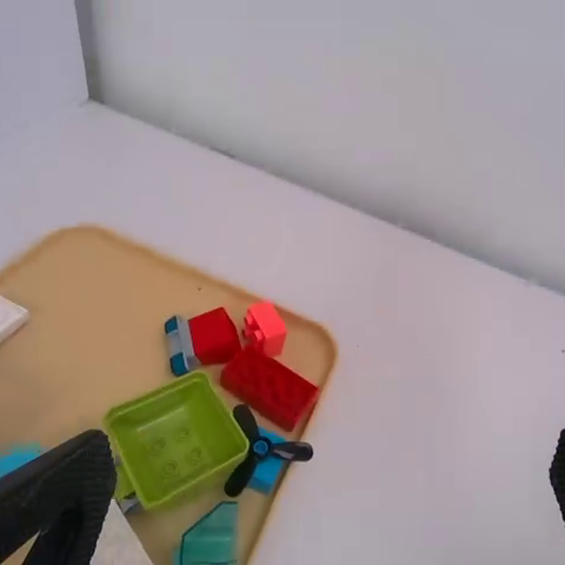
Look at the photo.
Relative to the black propeller @ (259,450), is a leftward gripper move in the camera view a move toward or away from it?
toward

Which side of the black propeller @ (259,450) do I put my fingers on to slide it farther from the gripper, right or left, in the camera view?
right

